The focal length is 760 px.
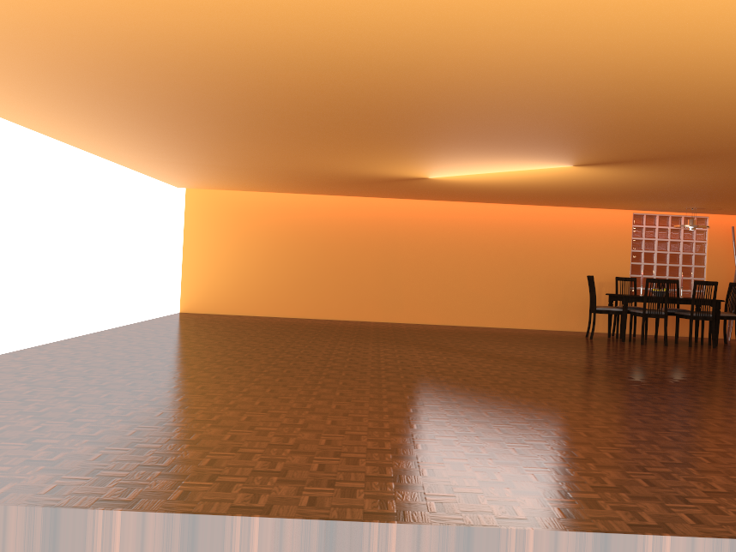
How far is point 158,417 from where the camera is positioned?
3.72 m

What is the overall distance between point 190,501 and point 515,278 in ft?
28.5

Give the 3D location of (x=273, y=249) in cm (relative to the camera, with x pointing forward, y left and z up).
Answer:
(1074, 133, 37)

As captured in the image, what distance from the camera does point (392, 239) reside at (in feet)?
35.2

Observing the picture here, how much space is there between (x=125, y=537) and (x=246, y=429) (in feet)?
3.94

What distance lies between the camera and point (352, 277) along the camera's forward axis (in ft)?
35.2

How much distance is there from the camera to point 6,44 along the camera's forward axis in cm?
349

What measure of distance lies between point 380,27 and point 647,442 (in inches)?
90.3

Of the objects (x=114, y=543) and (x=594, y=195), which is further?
(x=594, y=195)

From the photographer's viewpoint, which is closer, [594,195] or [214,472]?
[214,472]

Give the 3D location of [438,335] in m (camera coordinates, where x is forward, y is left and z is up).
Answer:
(9.00, -0.84, -0.71)

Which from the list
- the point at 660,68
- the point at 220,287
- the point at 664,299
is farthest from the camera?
the point at 220,287

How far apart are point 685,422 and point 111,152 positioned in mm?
5357

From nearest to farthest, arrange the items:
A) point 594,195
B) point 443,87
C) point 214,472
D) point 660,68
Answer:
1. point 214,472
2. point 660,68
3. point 443,87
4. point 594,195

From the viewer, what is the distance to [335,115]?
4.75 meters

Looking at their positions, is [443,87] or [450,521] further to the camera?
[443,87]

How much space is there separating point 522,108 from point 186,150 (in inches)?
135

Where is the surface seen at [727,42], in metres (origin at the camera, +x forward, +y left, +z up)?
(2.91, -1.39, 0.90)

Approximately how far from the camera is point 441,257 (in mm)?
10713

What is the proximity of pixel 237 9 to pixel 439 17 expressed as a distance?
0.76 metres

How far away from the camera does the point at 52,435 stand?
10.7 ft

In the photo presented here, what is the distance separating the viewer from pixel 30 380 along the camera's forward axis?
4607 mm

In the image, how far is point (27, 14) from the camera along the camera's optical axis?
3.03m
